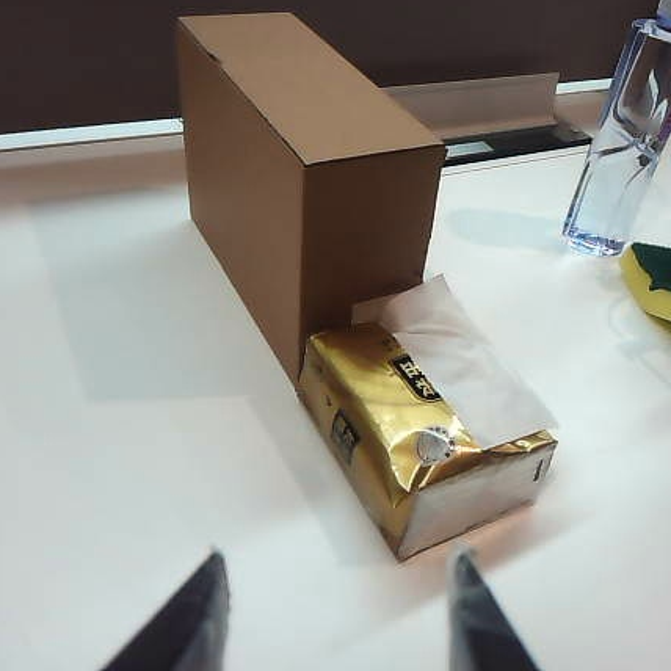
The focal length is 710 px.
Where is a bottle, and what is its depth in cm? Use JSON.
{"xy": [631, 132], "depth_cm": 61.1}
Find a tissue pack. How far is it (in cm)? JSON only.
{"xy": [425, 428], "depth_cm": 38.6}
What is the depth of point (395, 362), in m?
0.422
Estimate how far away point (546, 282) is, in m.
0.630
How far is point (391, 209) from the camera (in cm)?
42.2
